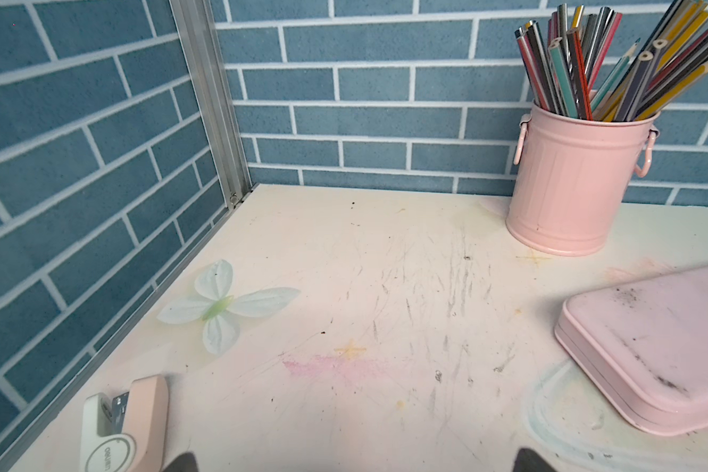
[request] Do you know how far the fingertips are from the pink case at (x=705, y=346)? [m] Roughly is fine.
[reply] 0.25 m.
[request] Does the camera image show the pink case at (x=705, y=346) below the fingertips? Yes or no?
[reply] No.
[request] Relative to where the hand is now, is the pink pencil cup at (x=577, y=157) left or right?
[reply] Right.
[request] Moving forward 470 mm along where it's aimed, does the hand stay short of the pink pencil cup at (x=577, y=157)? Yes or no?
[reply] No.
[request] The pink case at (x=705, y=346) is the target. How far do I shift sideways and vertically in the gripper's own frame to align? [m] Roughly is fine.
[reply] Right: 0.22 m, down: 0.05 m.
